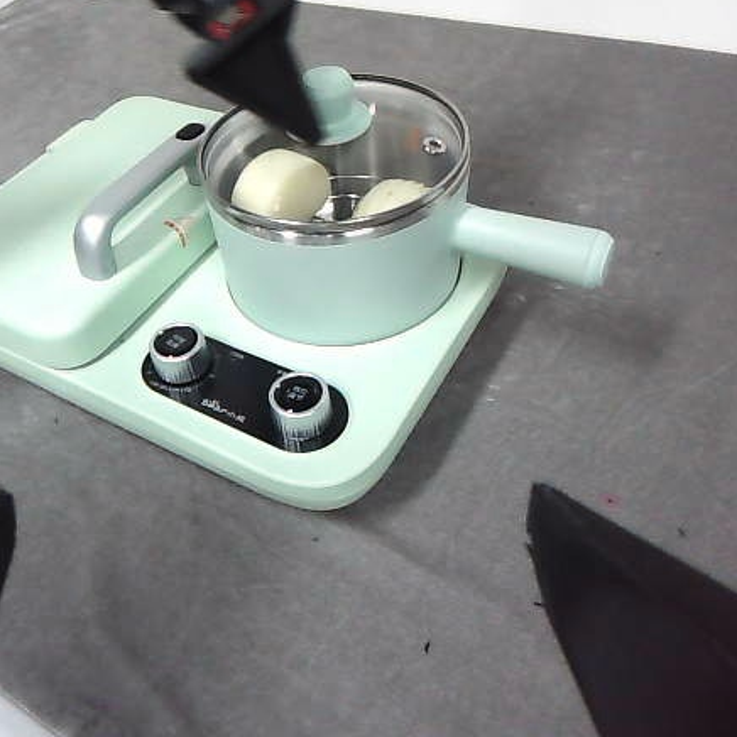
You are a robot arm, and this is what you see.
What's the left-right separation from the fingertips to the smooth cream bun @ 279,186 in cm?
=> right 0.5
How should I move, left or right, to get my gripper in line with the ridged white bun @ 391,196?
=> right
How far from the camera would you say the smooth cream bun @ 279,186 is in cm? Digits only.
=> 46.0
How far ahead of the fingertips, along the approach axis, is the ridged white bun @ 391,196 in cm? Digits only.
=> 32.3
